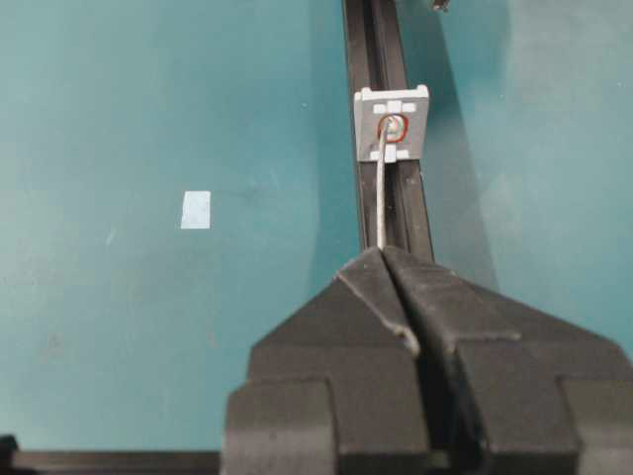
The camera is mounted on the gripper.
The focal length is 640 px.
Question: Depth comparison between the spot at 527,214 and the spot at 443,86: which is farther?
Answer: spot at 443,86

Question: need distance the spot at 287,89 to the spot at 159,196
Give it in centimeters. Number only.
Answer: 7.4

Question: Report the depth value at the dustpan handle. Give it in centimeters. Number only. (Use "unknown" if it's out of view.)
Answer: unknown

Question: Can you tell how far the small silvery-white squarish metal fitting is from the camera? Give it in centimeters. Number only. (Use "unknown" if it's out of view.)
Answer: 18.9

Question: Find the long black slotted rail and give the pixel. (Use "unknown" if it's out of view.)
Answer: 396,213

